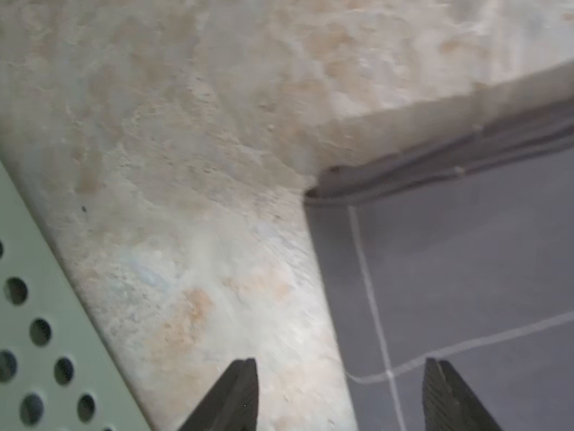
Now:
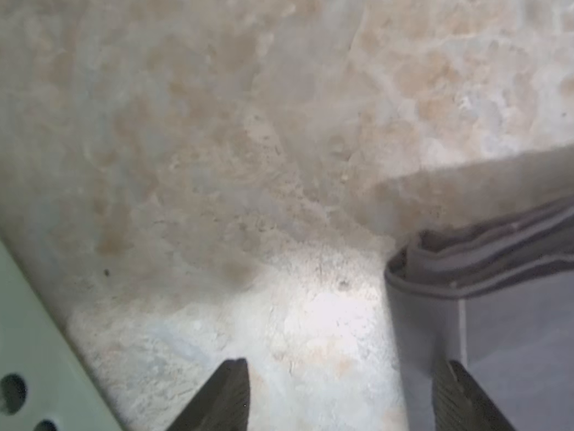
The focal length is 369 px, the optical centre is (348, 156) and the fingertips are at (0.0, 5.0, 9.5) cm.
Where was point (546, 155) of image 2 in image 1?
[435, 105]
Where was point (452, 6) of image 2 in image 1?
out of view
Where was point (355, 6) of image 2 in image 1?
out of view
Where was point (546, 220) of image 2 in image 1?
[425, 148]
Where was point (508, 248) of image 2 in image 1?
[394, 169]
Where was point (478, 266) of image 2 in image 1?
[368, 183]
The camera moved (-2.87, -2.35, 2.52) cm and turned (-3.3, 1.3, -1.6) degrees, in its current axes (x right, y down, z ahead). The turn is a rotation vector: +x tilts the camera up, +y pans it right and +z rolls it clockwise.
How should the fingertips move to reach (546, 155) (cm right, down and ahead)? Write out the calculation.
Same point in image 1: (435, 105)
Lens distortion: small
Corrected for the turn = (435, 105) rotated by (3.3, -1.3, 1.6) degrees = (429, 86)
Parallax in x = 429 - 546 = -117 px
Pixels from centre = 429 - 348 = 81 px
Depth = (focal length · move right - pixels from centre · move ahead) / parallax = (369 · (-2.87) - 81 · 2.52) / (-117) = (-1059.03 - 204.12) / (-117) = -1263.15 / (-117) = 10.8 cm
Right of the camera = (x - centre x) · depth / focal length = (546 - 348) · 10.8 / 369 = 5.8 cm
Down from the camera = (y - centre y) · depth / focal length = (155 - 156) · 10.8 / 369 = 0.0 cm
From the fingertips = (right, down, depth) - fingertips = (5.8, 0.0, 10.8) - (0.0, 5.0, 9.5) = (5.8, -5.0, 1.3) cm
Between the fingers? no
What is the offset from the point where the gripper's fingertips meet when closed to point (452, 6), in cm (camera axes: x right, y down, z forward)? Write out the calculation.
Same point in image 1: out of view, so can't triangulate
Depth ≈ 9.3 cm
Right of the camera ≈ 2.7 cm
Down from the camera ≈ -3.5 cm
From the fingertips = (right, down, depth) - fingertips = (2.7, -3.5, 9.3) - (0.0, 5.0, 9.5) = (2.7, -8.5, -0.2) cm
Between the fingers? no
